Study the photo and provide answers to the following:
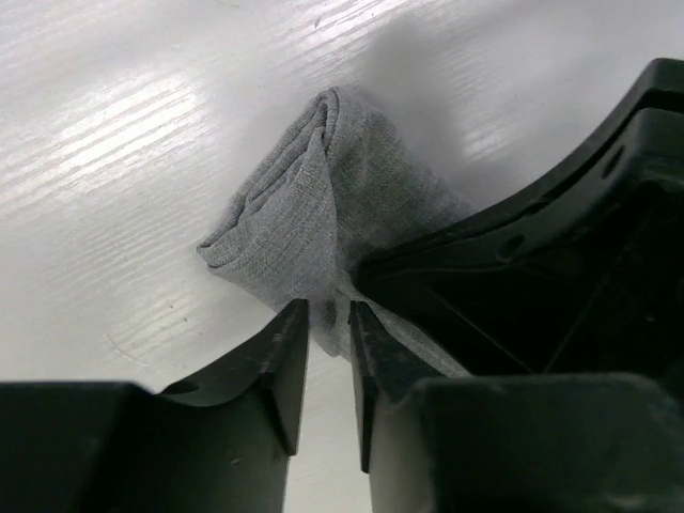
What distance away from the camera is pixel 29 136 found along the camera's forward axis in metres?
0.148

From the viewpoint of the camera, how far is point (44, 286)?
166 mm

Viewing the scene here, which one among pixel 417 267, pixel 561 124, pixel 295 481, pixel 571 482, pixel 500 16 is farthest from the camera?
pixel 295 481

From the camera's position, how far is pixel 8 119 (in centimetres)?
14.5

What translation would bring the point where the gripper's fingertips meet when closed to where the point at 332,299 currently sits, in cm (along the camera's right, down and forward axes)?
(0.1, -0.1, 1.9)

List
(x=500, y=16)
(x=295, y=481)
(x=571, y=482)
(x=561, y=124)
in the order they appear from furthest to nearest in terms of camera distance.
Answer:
1. (x=295, y=481)
2. (x=561, y=124)
3. (x=500, y=16)
4. (x=571, y=482)

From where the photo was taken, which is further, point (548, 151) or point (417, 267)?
point (548, 151)

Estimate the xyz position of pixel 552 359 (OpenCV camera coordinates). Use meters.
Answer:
(0.061, 0.028, 0.121)

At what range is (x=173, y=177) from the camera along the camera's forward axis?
163mm

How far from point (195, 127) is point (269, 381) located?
0.360ft

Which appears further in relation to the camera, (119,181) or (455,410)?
(119,181)

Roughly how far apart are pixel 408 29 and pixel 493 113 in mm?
51

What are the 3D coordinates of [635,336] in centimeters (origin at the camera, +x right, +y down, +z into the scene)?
(6.7, 1.7, 9.6)

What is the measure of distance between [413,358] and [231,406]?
0.042 metres

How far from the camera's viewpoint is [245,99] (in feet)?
0.524

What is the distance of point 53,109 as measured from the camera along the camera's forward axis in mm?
147

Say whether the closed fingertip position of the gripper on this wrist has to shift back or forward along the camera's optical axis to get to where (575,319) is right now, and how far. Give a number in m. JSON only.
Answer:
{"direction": "back", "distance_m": 0.042}

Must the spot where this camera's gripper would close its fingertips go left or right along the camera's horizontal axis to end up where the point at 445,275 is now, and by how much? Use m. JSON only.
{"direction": "right", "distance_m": 0.039}

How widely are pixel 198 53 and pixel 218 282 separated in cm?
9.0

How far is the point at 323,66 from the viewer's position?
16.2cm

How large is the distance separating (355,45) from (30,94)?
118mm

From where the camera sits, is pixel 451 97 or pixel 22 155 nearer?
pixel 22 155

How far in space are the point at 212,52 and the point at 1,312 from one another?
0.132 metres

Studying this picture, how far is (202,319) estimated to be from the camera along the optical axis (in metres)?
0.185

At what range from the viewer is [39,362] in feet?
0.575

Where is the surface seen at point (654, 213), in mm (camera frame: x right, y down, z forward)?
(57, -9, 77)

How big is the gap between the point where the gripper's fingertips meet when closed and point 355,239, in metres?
0.037
